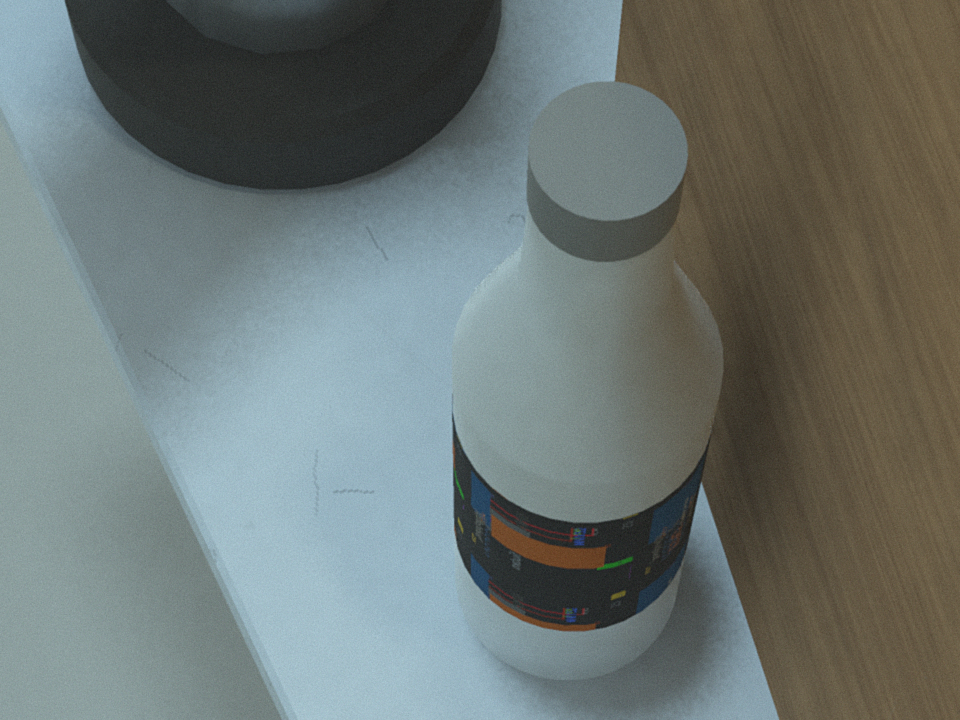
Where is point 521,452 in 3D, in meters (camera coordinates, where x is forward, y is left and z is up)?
(0.557, -0.009, -0.020)

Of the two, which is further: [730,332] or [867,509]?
[730,332]

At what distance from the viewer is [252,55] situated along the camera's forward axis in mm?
723

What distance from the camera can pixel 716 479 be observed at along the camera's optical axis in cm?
68.6

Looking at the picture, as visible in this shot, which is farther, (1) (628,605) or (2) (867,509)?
(1) (628,605)

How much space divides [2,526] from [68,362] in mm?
109

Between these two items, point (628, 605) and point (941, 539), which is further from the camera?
point (628, 605)

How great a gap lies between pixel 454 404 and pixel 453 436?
0.071ft

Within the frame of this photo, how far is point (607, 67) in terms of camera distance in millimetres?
763

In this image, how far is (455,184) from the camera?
746 millimetres

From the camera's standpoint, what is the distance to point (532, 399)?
0.545 metres

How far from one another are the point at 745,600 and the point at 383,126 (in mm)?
165

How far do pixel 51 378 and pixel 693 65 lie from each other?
0.992 meters

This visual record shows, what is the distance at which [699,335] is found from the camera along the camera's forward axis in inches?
21.77

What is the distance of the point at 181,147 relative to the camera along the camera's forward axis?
28.76 inches

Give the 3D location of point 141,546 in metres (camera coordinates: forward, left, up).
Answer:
(1.492, 0.195, -0.107)

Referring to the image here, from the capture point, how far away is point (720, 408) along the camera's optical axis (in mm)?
658
